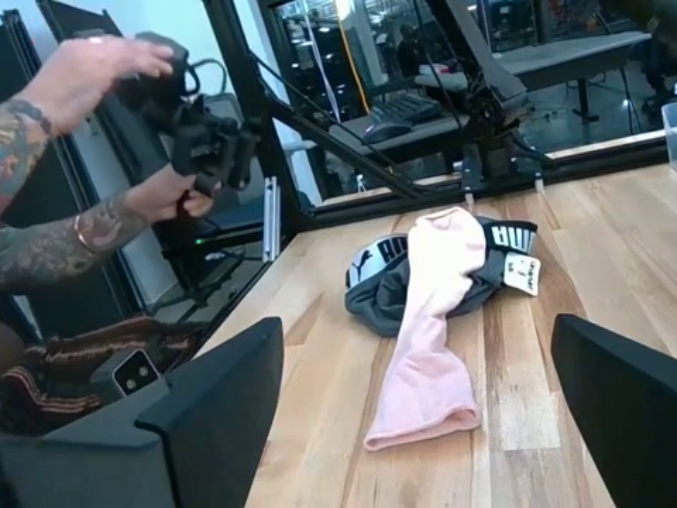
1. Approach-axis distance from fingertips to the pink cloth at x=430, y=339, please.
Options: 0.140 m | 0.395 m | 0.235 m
0.235 m
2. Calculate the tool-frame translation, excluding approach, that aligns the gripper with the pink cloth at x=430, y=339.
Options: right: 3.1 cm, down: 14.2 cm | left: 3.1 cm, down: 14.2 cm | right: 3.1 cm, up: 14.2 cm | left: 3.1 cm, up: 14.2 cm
right: 3.1 cm, down: 14.2 cm
